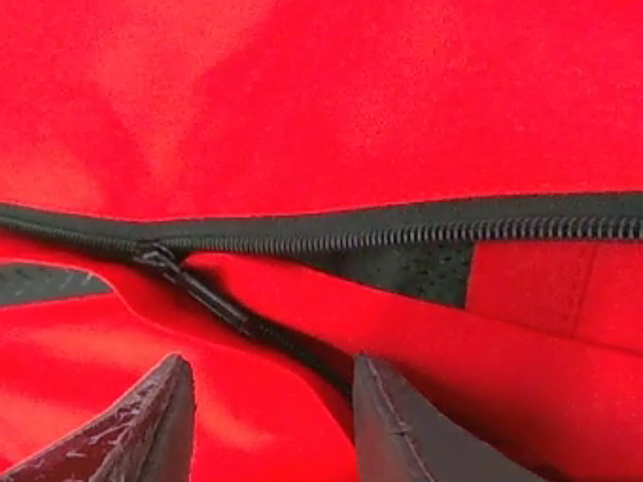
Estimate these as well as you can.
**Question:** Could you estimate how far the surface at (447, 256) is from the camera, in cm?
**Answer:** Roughly 15.3 cm

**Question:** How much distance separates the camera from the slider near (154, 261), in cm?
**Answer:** Roughly 19.2 cm

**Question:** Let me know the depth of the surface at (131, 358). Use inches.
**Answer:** Roughly 8.1 in

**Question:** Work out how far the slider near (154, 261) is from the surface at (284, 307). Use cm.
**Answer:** Roughly 4.0 cm

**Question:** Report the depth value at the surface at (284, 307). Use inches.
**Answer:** Roughly 7.0 in

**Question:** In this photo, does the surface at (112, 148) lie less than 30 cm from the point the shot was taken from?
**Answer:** Yes

